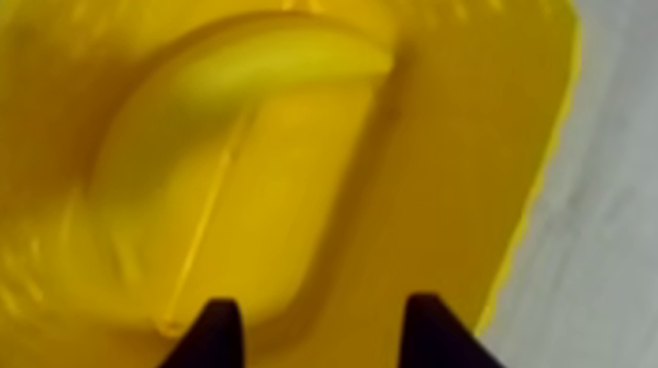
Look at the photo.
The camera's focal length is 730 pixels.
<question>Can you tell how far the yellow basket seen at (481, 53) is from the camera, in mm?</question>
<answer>290 millimeters</answer>
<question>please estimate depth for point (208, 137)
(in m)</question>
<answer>0.328 meters</answer>
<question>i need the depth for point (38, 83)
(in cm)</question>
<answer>26.6 centimeters</answer>
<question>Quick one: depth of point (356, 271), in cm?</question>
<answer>32.9 centimeters</answer>
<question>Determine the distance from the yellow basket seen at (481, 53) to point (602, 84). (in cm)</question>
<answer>10.8 centimeters</answer>
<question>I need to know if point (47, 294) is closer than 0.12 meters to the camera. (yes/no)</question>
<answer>no</answer>
